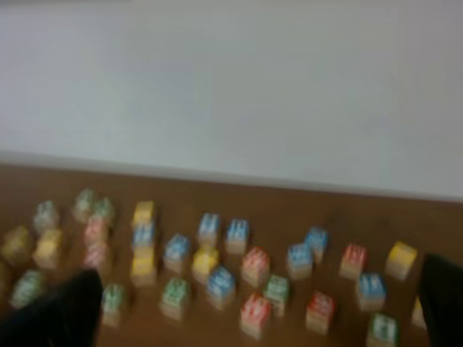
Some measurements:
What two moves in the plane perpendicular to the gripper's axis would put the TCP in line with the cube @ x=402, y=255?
right by 22.0 cm / down by 23.2 cm
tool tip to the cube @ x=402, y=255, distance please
43.6 cm
